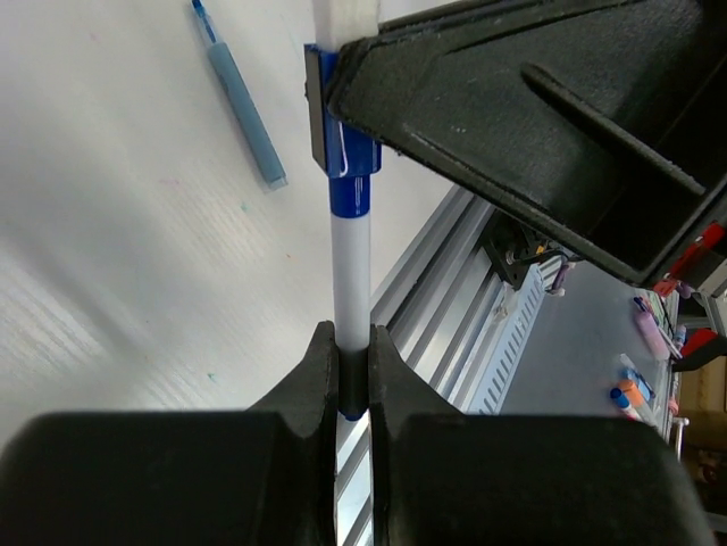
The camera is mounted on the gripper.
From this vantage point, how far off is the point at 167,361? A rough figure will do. 200 millimeters
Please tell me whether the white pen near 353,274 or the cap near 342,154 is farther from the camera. the white pen
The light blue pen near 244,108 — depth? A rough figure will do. 240 millimeters
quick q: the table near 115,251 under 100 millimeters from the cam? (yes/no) no
